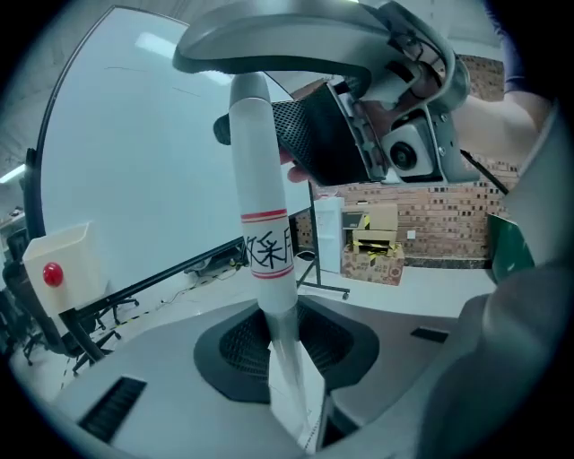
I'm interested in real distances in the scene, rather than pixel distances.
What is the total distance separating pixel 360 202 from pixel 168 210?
1699mm

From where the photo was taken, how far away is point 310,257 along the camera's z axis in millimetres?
1562

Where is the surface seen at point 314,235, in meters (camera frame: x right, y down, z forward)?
(0.264, 0.095, 1.102)

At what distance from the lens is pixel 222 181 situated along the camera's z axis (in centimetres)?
38.0

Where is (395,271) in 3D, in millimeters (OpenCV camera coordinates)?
(1062, 445, 1009)

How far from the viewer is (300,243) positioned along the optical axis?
2144mm

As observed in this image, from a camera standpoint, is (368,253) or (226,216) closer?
(226,216)

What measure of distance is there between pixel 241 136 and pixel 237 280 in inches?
72.74

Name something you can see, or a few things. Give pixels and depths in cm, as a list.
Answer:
- white handle (265, 223): 6.8 cm

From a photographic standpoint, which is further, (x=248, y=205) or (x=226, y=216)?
(x=226, y=216)

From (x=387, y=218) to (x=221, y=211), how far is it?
51.81 inches

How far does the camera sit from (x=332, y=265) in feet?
4.797

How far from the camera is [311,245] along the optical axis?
2.025 meters

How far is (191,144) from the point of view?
28.8cm

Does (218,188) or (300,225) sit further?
(300,225)

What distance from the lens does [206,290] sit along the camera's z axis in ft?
4.717

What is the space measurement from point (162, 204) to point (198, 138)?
20.8cm

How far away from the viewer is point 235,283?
5.104 ft
